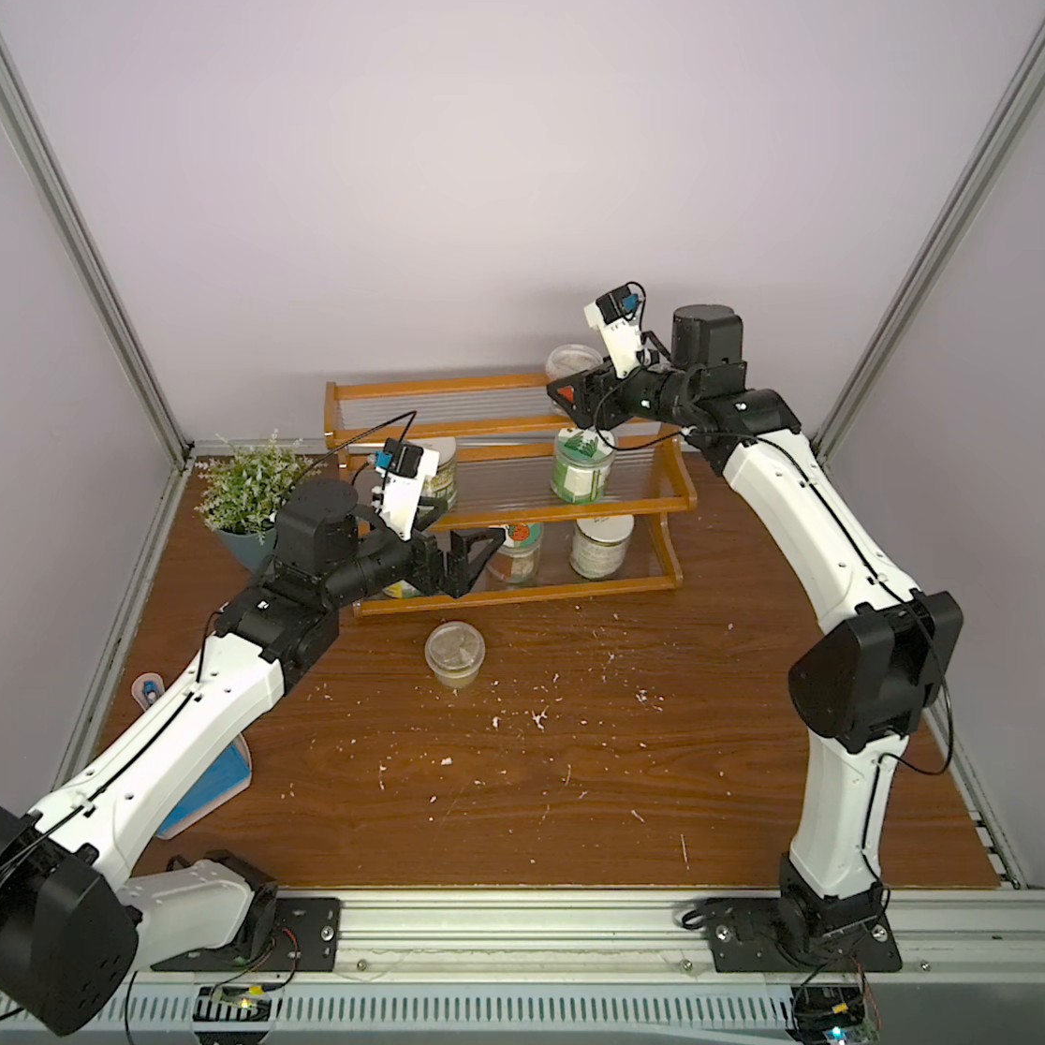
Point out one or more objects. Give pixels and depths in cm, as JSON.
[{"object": "clear cup yellow seeds", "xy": [455, 650], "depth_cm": 90.8}, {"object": "white lid text jar", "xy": [598, 542], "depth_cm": 97.7}]
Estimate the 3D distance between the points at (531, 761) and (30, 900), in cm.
57.8
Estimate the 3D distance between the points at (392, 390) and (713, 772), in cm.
64.1
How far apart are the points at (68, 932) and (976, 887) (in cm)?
94.0
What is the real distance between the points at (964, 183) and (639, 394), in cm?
57.3
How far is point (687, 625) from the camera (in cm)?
99.6
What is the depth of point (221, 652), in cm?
53.0
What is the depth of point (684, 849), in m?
0.804
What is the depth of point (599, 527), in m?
0.981
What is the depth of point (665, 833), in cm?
81.6
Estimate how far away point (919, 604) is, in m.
0.511
